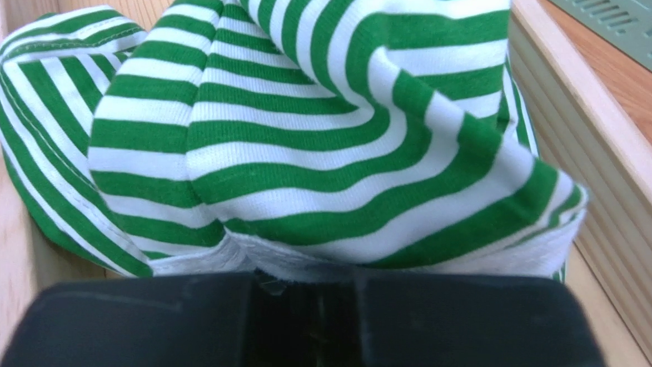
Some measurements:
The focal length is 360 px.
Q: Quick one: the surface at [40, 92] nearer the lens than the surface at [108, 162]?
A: No
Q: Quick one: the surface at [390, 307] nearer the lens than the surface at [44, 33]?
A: Yes
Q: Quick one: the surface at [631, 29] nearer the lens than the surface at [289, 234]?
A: No
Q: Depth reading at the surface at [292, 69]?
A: 0.077 m
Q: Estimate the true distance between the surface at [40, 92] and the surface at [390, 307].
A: 0.120 m
